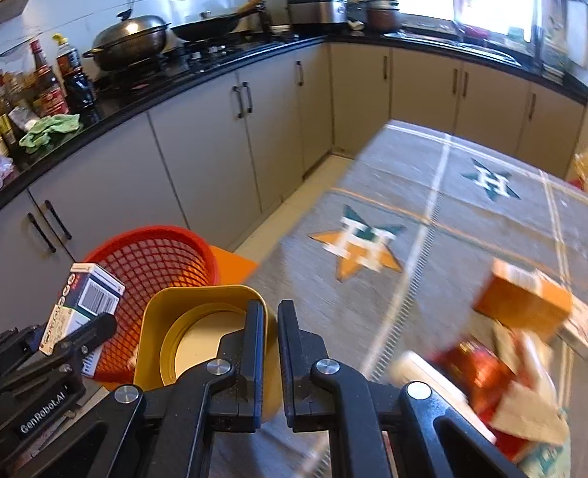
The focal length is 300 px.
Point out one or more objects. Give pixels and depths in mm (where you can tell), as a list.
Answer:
- bluish packet (549, 458)
- white bottle (419, 374): 180 mm
- table (440, 197): 363 mm
- orange carton (526, 297)
- yellow tub (193, 332): 132 mm
- red wrapper (477, 369): 166 mm

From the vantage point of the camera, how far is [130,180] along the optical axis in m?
0.72

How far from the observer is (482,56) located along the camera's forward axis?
0.98m

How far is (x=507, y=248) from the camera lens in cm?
29.1

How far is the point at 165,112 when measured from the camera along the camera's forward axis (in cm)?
74.1

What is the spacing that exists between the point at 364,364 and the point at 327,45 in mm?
1620

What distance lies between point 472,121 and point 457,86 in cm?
19.0

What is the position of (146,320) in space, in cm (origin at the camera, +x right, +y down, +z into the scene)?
(-6.9, 3.9, 12.3)

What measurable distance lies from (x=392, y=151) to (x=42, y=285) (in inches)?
34.01

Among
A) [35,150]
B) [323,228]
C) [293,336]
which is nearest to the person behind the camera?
[293,336]

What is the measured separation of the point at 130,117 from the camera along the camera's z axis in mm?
644

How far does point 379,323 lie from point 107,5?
144.2cm

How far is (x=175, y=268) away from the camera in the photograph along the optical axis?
0.37 m

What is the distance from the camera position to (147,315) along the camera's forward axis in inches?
4.88

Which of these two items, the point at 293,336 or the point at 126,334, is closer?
the point at 293,336

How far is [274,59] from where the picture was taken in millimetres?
1058

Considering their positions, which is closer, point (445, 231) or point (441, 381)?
point (441, 381)

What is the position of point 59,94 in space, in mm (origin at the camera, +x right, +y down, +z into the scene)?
(-654, -413, 560)
